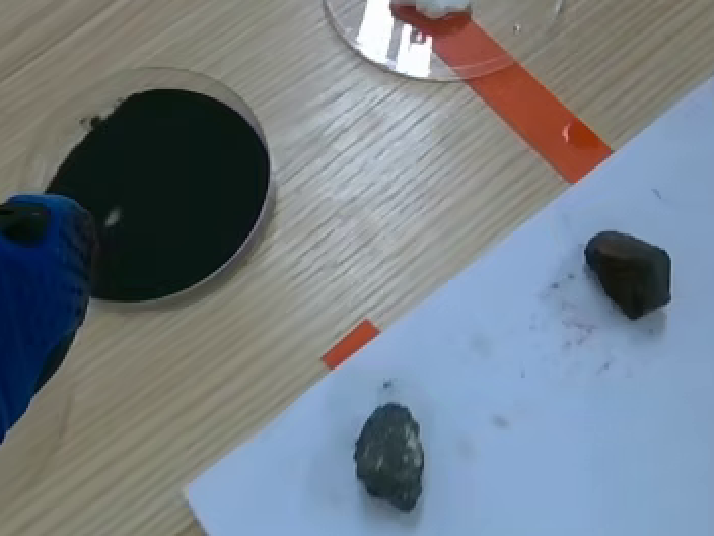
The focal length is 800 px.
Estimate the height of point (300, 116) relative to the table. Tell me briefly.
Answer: Point (300, 116) is 0.0 centimeters above the table.
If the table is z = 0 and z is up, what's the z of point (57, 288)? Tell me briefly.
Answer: Measured up from the table, point (57, 288) is at 15.3 centimeters.
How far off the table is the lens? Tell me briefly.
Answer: The lens's height over the table is 24.8 centimeters.
